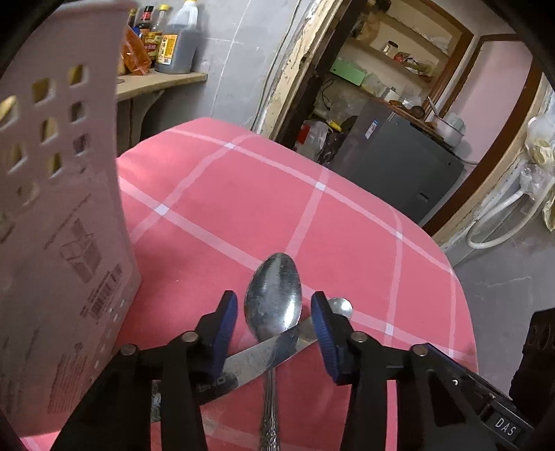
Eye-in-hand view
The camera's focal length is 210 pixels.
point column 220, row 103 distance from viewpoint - 52.2 cm.
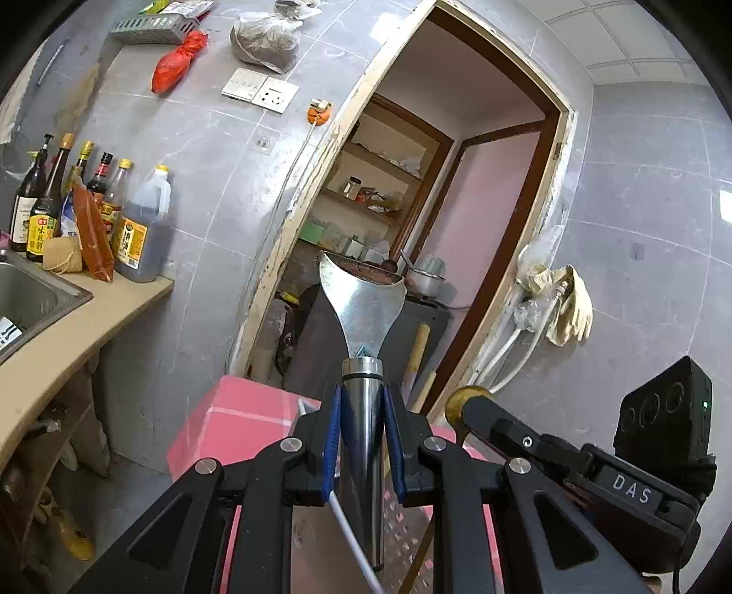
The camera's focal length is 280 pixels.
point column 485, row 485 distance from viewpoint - 6.6 cm.
